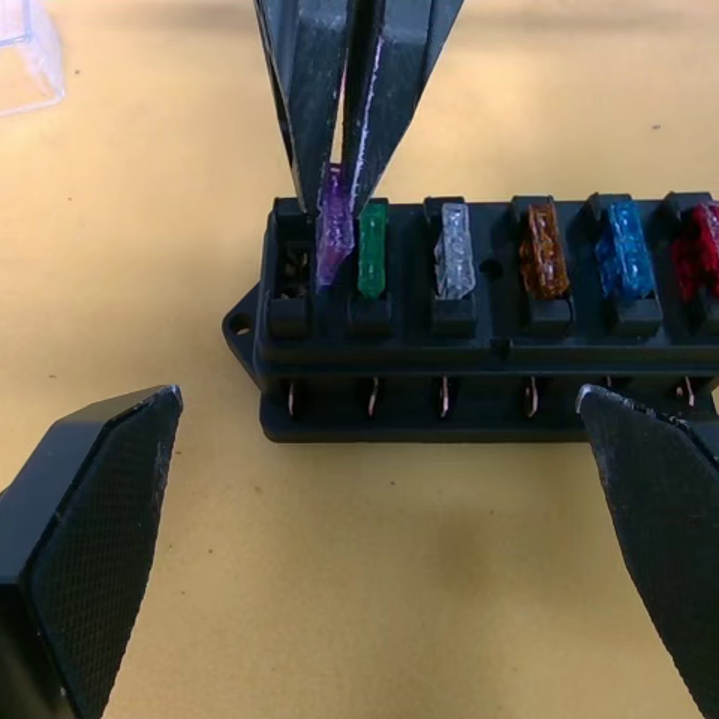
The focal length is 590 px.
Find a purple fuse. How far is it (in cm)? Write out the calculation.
Pixel: (334, 223)
Edge pixels: (335, 164), (335, 279)
Size in pixels = 279 - 164 = 115 px
Actual size: about 2.1 cm
Depth = focal length * actual size / size in pixels = 590 * 2.1 / 115 = 10.8 cm
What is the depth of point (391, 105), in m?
0.09
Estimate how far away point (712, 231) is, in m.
0.11
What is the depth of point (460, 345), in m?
0.11
